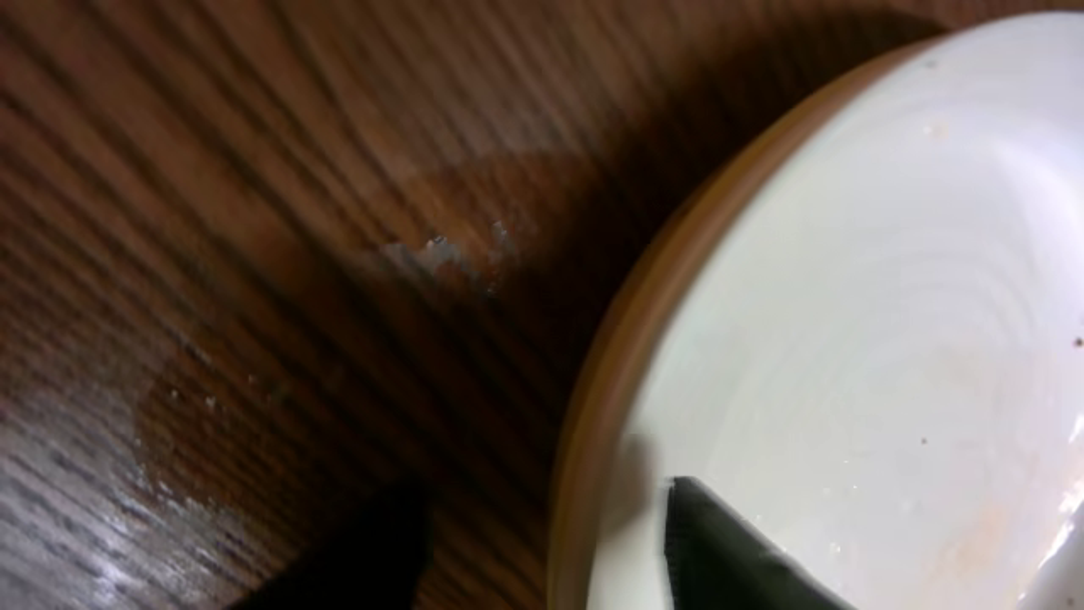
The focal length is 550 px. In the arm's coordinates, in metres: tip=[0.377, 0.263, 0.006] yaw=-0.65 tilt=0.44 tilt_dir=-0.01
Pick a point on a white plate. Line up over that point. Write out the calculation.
White plate: at (859, 395)
Where the gripper would land: (515, 464)
Error right in the image: about 0.084 m
Error up in the image: about 0.006 m
Image right, in the arm's axes = (cos(yaw), sin(yaw)) = (cos(-0.65), sin(-0.65)) = (0.796, -0.605)
Image up, in the arm's axes = (-sin(yaw), cos(yaw)) = (0.605, 0.796)
Move = error right * image right + error up * image up = 0.084 * (0.796, -0.605) + 0.006 * (0.605, 0.796) = (0.070, -0.046) m
Target = tip + move = (0.377, 0.263) + (0.070, -0.046) = (0.447, 0.217) m
Length of the move = sqrt(0.070^2 + (-0.046)^2) = 0.084 m
Lined up to begin with (within 0.02 m)? 0.084 >= 0.02, so no
